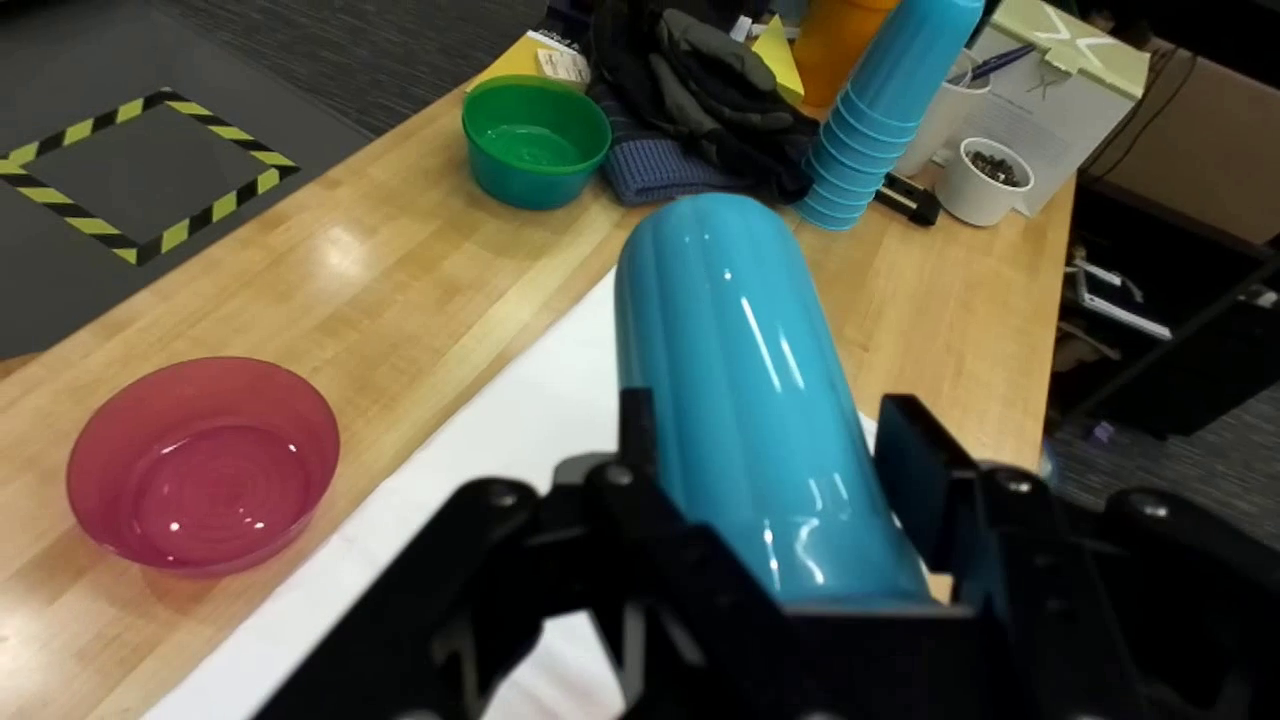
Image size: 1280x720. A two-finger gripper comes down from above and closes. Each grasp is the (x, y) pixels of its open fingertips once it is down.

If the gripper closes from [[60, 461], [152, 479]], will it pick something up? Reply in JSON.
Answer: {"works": true}

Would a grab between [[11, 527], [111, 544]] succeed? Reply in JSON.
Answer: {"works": false, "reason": "finger_hits_object"}

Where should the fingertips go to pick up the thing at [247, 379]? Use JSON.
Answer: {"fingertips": [[63, 538], [134, 512]]}

